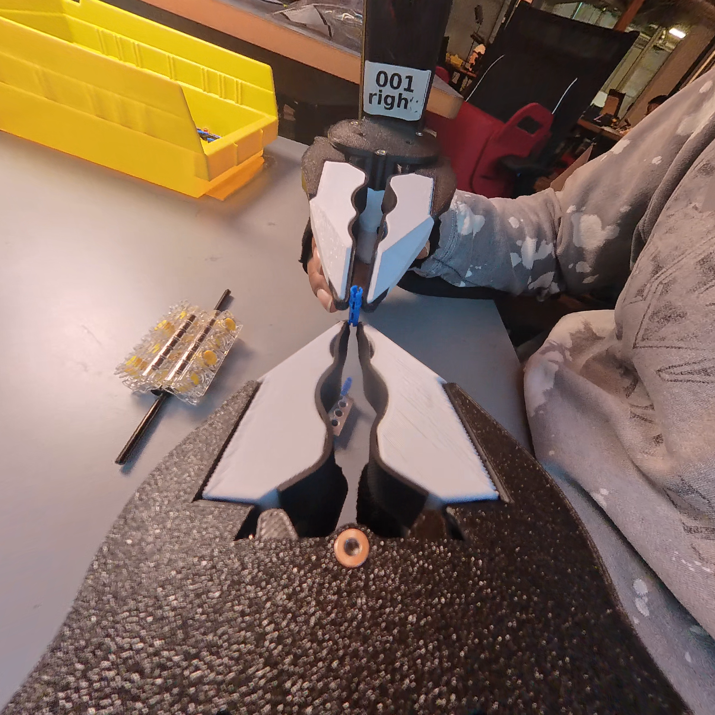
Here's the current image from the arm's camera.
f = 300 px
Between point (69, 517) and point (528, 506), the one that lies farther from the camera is point (69, 517).
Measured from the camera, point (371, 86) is 0.188 metres away.
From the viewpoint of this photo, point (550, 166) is 1.043 metres away.
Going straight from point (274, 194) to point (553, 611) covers 0.459 metres.
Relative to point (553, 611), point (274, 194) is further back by 0.355 metres.
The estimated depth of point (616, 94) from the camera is 3.934 metres.
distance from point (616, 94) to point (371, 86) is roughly 6.020 metres
